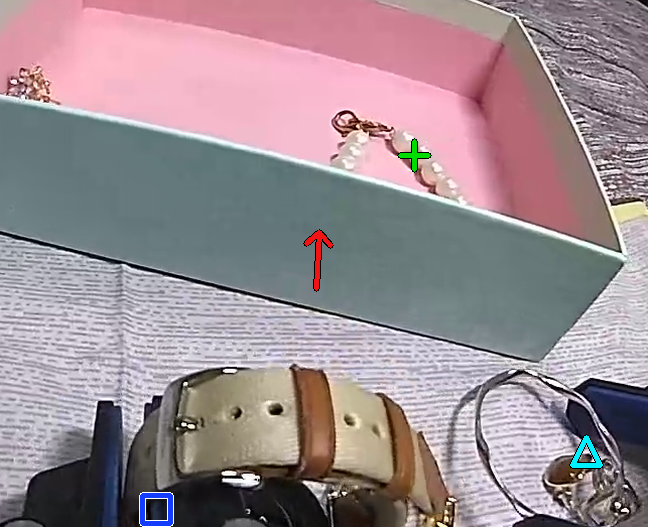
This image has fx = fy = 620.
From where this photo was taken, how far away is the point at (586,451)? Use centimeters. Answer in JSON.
{"value_cm": 18}
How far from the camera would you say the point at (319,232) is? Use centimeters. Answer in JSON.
{"value_cm": 16}
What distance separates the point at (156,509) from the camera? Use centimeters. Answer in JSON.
{"value_cm": 8}
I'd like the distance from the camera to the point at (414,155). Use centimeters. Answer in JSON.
{"value_cm": 24}
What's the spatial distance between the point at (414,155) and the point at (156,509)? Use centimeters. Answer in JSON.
{"value_cm": 19}
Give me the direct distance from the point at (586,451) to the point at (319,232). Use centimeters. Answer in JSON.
{"value_cm": 11}
